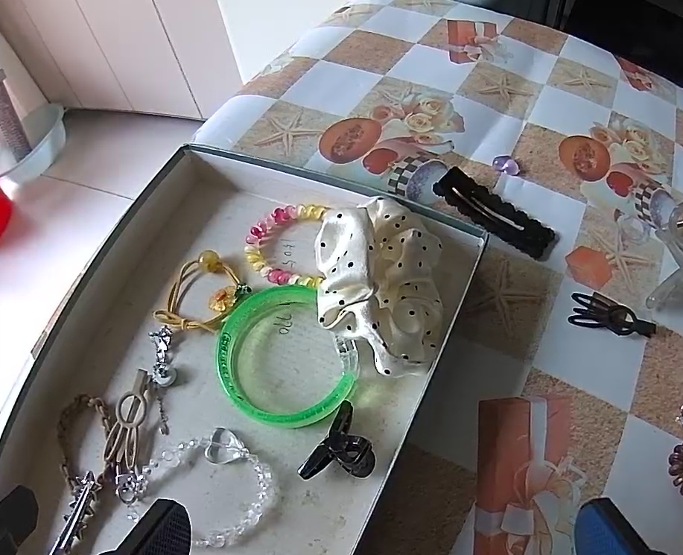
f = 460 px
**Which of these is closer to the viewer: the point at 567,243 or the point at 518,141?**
The point at 567,243.

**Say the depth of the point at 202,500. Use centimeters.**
20.8 cm.

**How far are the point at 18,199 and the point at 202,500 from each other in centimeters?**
153.3 cm.

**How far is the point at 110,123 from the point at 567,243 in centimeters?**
149.1 cm.

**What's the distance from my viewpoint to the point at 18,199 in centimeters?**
126.9 cm.

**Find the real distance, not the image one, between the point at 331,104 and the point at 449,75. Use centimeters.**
10.6 cm.

